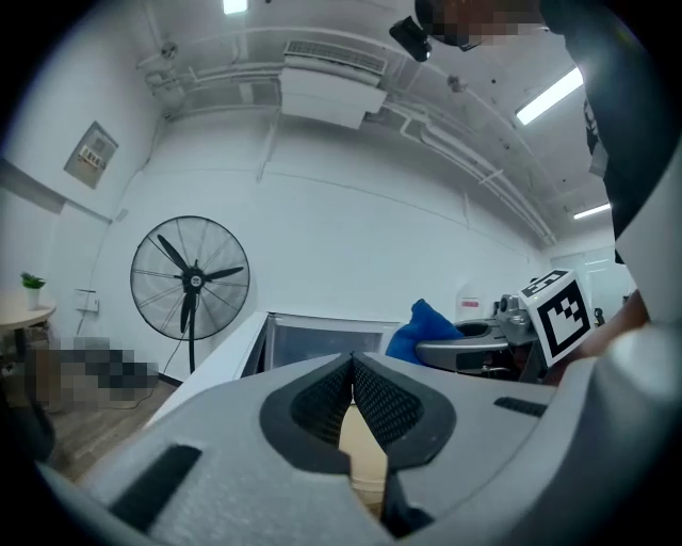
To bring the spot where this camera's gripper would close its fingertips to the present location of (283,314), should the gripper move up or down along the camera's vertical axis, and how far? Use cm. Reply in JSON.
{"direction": "down", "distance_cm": 4.3}

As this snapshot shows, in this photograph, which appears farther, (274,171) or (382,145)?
(382,145)

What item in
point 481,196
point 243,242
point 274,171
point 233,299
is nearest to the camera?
point 233,299

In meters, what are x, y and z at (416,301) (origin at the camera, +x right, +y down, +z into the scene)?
(0.715, 0.283, 1.518)

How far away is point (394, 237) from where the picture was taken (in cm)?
153.5

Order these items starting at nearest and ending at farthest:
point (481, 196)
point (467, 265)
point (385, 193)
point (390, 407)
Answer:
point (390, 407), point (385, 193), point (467, 265), point (481, 196)

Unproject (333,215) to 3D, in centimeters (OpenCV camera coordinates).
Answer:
(-10.2, -51.5, 140.6)

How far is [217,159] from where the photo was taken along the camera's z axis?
1193 mm

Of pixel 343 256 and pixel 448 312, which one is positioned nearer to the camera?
pixel 343 256

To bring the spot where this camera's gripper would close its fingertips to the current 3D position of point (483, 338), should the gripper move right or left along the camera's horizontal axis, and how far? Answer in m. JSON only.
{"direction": "right", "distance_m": 0.134}

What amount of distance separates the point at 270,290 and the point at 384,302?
987 millimetres

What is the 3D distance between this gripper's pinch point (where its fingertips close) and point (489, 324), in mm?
178

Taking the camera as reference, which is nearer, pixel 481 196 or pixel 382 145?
pixel 382 145

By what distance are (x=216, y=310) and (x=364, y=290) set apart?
1161 millimetres

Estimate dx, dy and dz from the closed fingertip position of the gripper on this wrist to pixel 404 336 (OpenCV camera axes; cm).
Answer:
(6.4, 2.3, 7.0)

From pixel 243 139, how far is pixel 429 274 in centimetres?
249.4

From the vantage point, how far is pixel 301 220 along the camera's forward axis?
133.2 cm

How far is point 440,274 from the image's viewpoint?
64.21 inches

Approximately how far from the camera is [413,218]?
162.7 centimetres

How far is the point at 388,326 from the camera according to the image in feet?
1.31

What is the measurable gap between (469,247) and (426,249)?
0.80m

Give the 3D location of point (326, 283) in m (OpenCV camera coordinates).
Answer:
(-0.147, 0.085, 1.327)

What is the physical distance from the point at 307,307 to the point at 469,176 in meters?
3.13

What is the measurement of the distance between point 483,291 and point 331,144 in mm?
2415

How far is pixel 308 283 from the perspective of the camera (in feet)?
4.24

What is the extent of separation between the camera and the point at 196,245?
77.7cm

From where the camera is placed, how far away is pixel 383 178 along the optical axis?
5.226 ft
